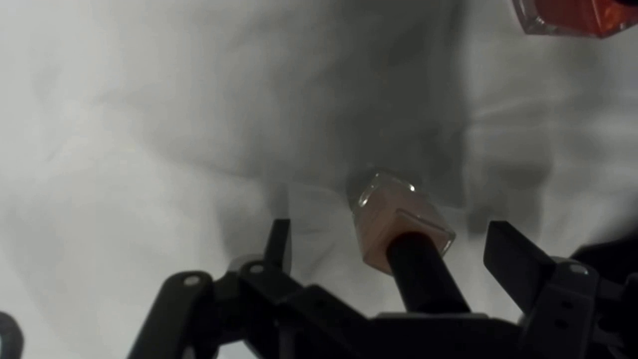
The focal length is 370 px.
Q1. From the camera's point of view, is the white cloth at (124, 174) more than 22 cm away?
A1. No

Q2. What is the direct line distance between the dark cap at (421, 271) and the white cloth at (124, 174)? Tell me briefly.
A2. Just about 13.4 cm.

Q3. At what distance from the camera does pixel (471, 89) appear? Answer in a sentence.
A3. It's about 15.4 cm away.

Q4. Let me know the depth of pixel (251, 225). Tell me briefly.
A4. Maybe 17.7 cm.

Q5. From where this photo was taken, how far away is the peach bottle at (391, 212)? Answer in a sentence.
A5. I'd estimate 14.0 cm.

